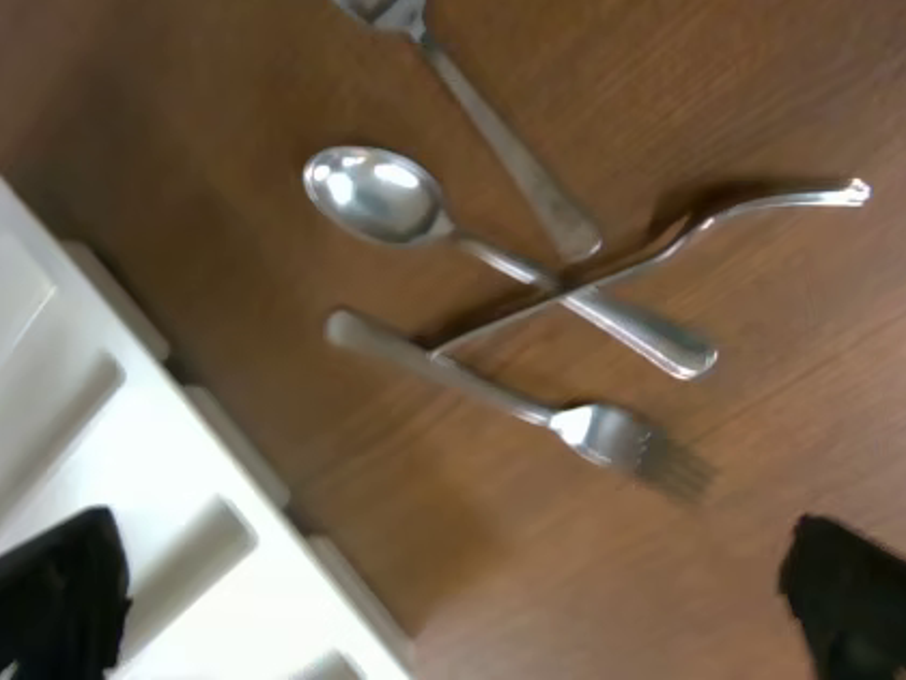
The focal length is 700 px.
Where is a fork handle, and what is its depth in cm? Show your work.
Position in the image: (358, 334)
Endpoints: (326, 321), (554, 411)
Apparent size = sqrt((554 - 326)**2 + (411 - 321)**2) = 245 px
True size ~ 12.0 cm
Depth = focal length * true size / apparent size = 700 * 12.0 / 245 = 34.3 cm
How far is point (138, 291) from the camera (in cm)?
38.4
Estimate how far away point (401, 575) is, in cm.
36.3
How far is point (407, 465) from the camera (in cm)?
35.0
